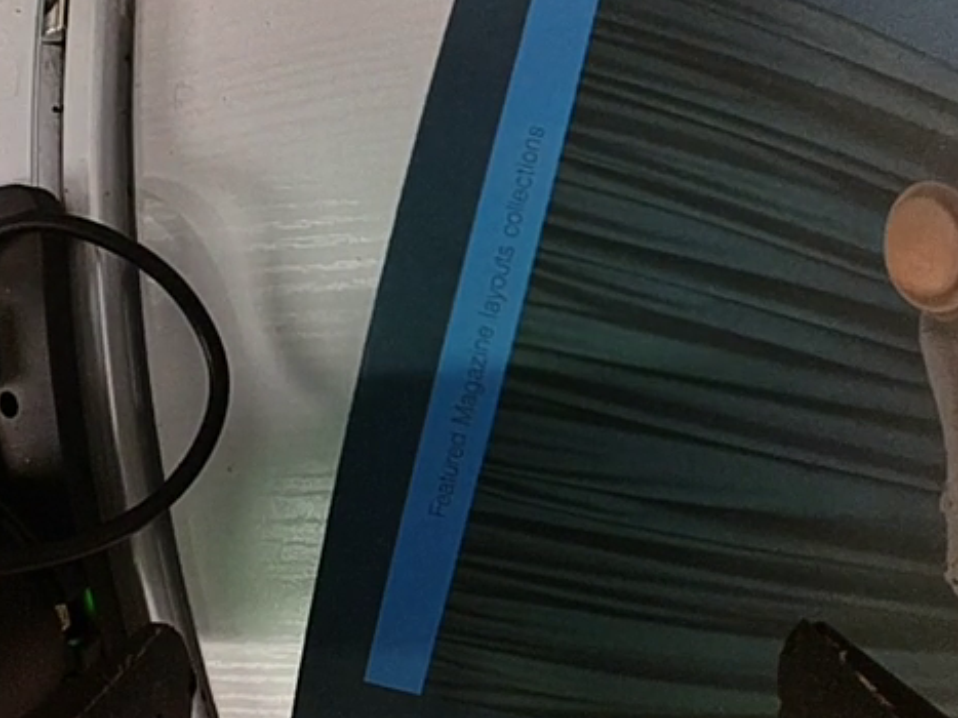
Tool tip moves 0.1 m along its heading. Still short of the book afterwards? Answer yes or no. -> no
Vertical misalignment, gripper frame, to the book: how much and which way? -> Shift 0.019 m up to line up.
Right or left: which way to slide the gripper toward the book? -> Right, judging by the image.
